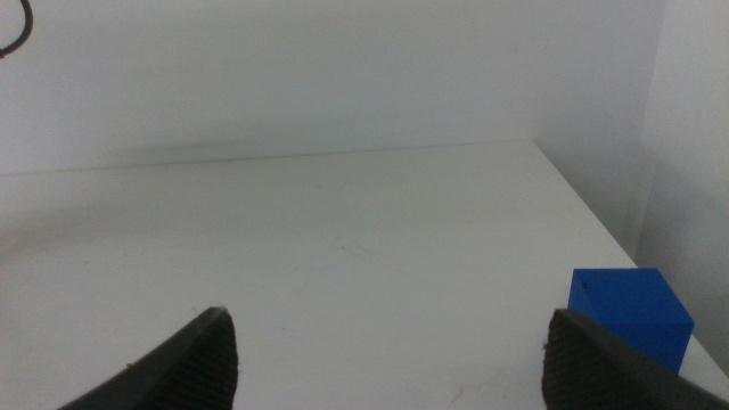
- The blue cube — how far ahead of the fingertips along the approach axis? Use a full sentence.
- Along where the gripper points, the separation between its tips and the blue cube is 0.142 m.
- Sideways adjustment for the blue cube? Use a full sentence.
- The sideways correction needed to align the end effector with the blue cube is 0.137 m right.
